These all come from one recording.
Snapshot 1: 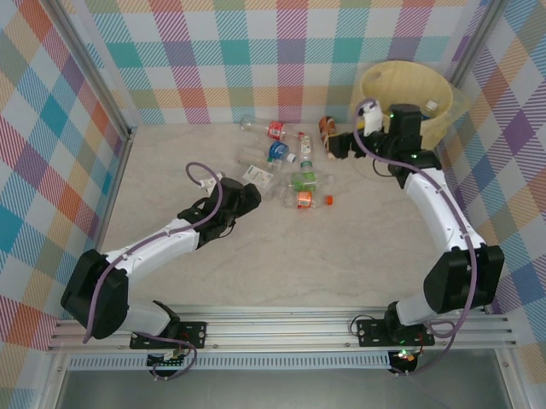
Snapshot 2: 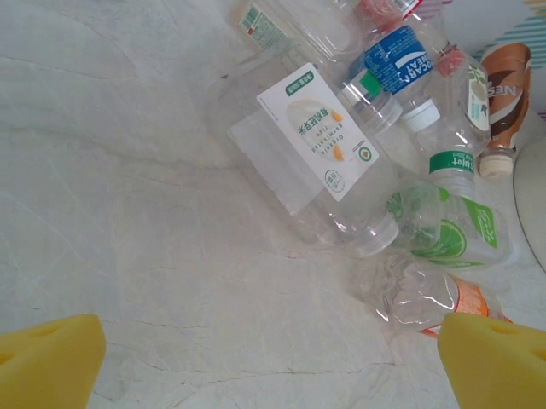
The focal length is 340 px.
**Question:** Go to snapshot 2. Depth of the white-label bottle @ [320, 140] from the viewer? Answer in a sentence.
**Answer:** Measured from the camera, the white-label bottle @ [320, 140] is 22.9 centimeters away.

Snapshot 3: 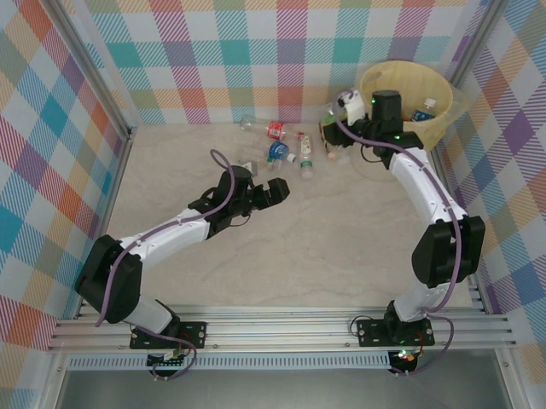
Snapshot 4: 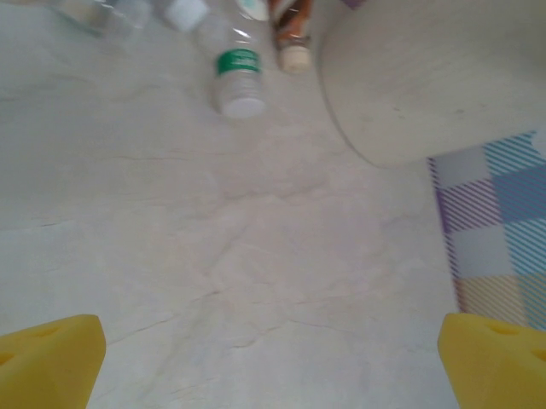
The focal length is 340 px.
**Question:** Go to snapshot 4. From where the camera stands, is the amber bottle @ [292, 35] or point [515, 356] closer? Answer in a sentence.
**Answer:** Of the amber bottle @ [292, 35] and point [515, 356], the lower depth value goes to point [515, 356].

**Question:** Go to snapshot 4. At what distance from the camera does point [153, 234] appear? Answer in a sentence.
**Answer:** Point [153, 234] is at a depth of 24.2 centimeters.

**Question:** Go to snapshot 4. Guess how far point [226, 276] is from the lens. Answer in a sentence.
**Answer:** The distance between the lens and point [226, 276] is 27.5 centimeters.

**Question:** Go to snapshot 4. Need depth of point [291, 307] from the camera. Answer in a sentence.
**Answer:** Looking through the camera, point [291, 307] is about 31.4 centimeters away.

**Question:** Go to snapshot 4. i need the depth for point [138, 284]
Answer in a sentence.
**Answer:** In camera coordinates, point [138, 284] has a depth of 22.7 centimeters.

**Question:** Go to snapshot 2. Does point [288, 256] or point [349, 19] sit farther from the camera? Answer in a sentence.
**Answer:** Between point [349, 19] and point [288, 256], the one that lies farther from the camera is point [349, 19].

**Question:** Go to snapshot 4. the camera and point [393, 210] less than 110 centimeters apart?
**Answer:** Yep

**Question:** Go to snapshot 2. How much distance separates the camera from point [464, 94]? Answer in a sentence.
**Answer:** The camera is separated from point [464, 94] by 32.3 centimeters.

